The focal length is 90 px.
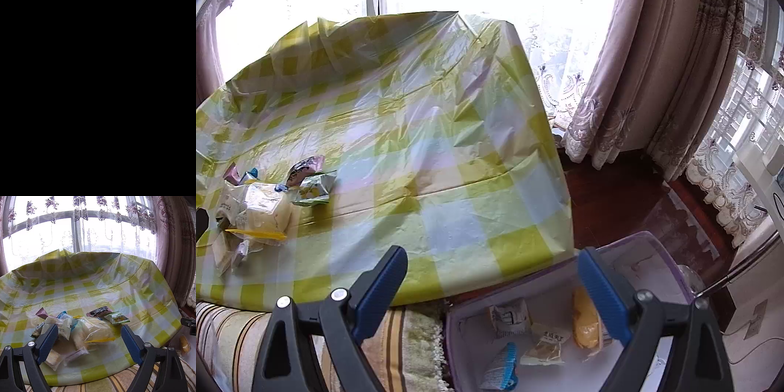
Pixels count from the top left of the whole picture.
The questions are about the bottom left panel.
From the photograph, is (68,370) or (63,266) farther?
(63,266)

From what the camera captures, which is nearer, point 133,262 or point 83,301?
point 83,301

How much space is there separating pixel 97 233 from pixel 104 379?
92.2 cm

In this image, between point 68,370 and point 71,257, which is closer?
point 68,370

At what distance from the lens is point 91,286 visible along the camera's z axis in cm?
50.0

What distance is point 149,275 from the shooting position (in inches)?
16.51

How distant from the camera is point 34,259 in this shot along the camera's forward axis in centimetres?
60.3

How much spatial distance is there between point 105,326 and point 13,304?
0.463 meters

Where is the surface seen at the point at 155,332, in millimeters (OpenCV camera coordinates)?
(186, 117, 236)

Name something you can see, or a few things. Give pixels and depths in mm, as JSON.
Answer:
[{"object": "yellow-checked cloth", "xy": [75, 289], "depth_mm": 473}]

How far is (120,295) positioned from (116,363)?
29.5cm

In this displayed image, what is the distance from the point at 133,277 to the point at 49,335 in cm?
49.2

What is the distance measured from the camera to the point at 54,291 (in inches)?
18.24

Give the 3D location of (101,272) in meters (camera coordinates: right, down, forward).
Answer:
(0.025, -0.144, 0.602)

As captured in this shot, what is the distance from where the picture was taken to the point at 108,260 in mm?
637

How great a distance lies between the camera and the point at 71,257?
567mm

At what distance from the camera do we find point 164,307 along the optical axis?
1.076 ft

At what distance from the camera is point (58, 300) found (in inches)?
15.31
